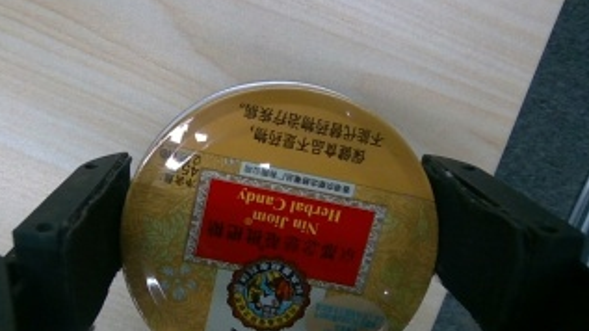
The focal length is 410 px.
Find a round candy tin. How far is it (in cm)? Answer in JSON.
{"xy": [279, 218], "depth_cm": 7.9}
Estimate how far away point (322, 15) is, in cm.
13.5
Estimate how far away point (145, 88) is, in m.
0.135
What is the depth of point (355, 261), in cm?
8.1
